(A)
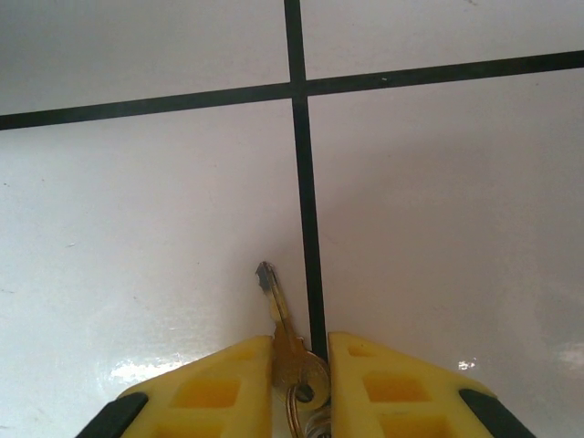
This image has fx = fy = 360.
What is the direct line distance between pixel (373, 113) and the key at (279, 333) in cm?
6.0

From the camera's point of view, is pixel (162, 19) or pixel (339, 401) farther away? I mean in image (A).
pixel (162, 19)

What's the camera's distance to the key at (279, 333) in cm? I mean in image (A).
9.3

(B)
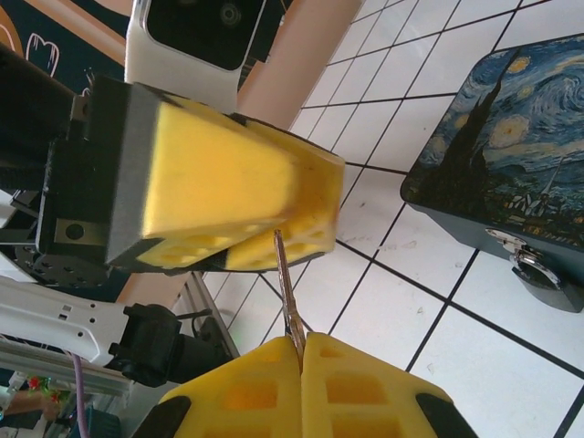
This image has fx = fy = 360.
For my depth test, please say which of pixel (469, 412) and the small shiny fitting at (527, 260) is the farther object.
pixel (469, 412)

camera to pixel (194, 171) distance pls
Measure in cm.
8.5

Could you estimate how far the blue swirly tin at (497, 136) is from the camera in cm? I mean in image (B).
21.9

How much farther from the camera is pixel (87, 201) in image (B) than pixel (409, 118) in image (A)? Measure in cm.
4.5

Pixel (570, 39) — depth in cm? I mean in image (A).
8.3

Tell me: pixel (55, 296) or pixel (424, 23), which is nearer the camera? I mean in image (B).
pixel (55, 296)

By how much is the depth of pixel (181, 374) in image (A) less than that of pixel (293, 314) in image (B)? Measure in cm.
2.5

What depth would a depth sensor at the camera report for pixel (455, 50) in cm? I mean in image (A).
8.5

